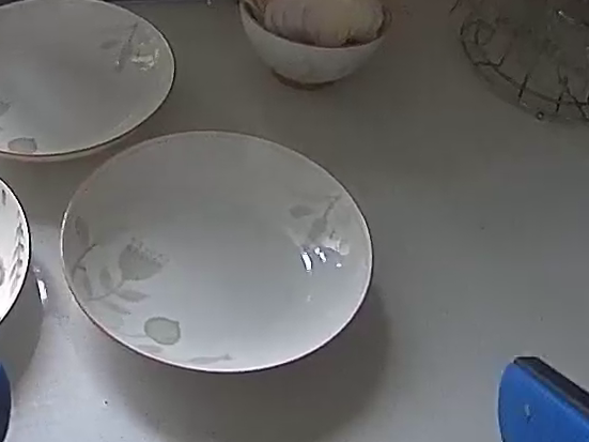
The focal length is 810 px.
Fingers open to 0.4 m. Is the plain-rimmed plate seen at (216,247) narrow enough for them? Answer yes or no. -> Yes
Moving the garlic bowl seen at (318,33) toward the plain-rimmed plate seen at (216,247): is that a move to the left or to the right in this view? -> Left
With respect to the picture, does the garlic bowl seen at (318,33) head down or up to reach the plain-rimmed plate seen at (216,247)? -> Down
